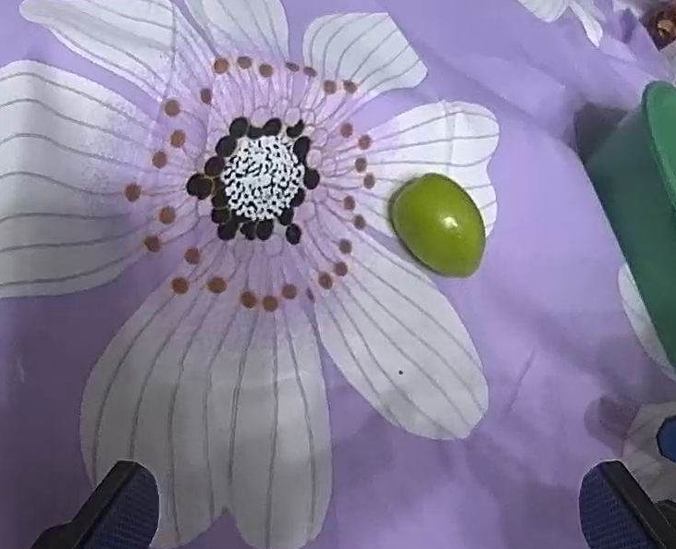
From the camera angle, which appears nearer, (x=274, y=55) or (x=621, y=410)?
(x=274, y=55)

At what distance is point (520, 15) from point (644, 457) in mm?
357

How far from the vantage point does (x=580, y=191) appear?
281mm

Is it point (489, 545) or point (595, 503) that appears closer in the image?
point (595, 503)

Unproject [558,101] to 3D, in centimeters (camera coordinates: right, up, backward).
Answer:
(14.8, 12.0, -35.6)

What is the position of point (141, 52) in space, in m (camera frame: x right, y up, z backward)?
(-0.068, 0.077, -0.178)

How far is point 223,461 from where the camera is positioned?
0.159 metres

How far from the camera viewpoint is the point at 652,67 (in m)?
0.509

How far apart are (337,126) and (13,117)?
12.4 centimetres

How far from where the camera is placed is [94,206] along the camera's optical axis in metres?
0.165

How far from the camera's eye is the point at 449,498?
0.627 ft

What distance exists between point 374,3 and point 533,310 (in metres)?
0.182

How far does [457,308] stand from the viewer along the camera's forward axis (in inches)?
9.43

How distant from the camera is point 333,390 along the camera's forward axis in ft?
0.629

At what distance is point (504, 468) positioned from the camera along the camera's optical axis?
0.209 meters

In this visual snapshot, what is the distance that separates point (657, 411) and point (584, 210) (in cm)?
11.0

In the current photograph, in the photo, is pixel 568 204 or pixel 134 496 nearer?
pixel 134 496
